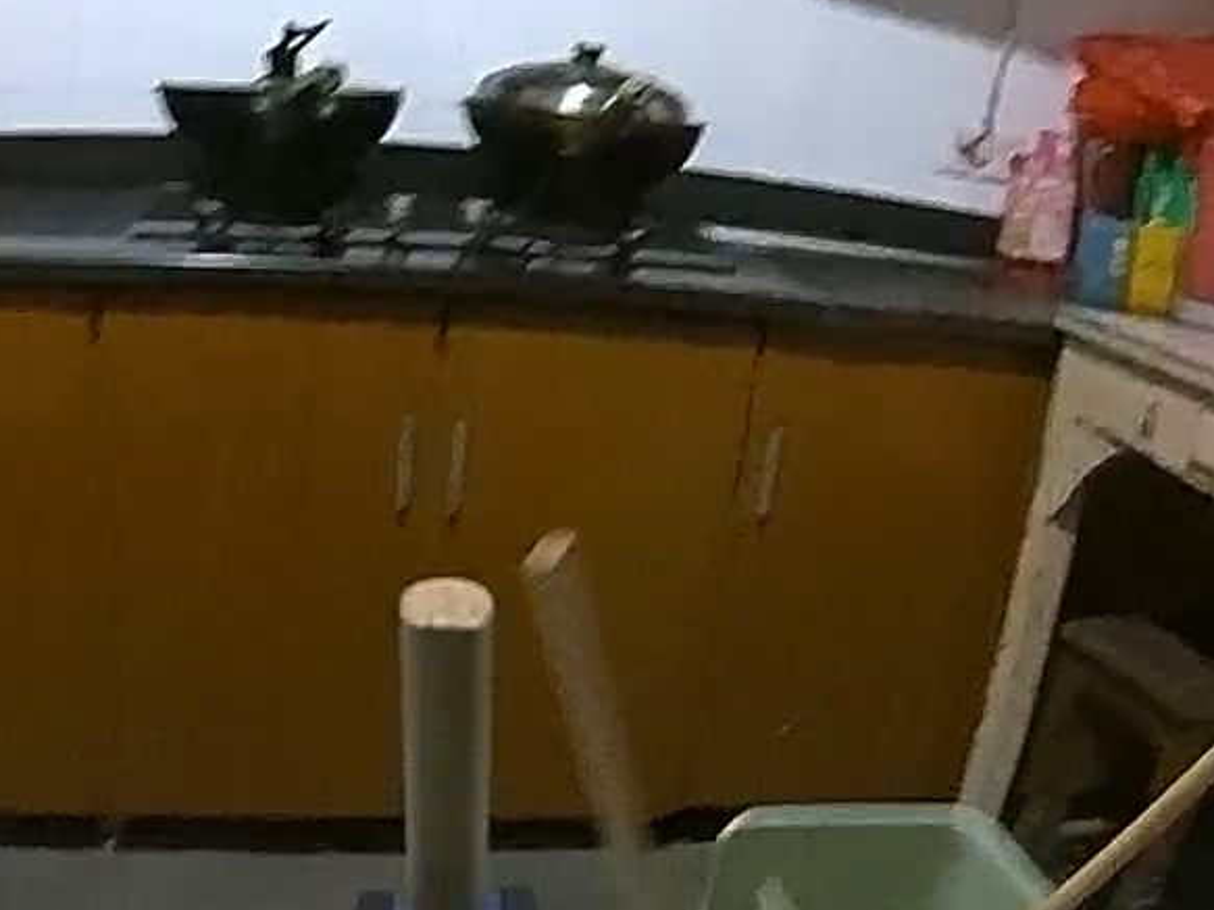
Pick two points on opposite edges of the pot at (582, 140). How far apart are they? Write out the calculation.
Actual span ≈ 27.0 cm
Opposite edges: (479, 85), (653, 192)
Apparent span = √((653 - 479)² + (192 - 85)²) = 204 px
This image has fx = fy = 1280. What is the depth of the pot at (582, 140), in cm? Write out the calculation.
Depth = focal length × actual span / apparent span = 1280 × 27.0 / 204 = 169.4 cm
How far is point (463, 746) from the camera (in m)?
0.102
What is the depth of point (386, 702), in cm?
160.2
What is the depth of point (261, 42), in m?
1.775
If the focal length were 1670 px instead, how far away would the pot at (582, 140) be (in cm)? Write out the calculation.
Depth = focal length × actual span / apparent span = 1670 × 27.0 / 204 = 221.0 cm
